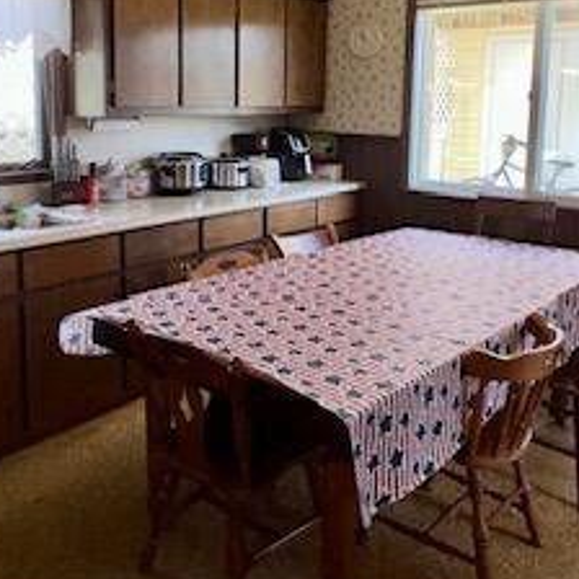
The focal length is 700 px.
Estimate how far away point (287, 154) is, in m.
4.43
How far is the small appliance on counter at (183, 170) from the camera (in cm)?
377.3
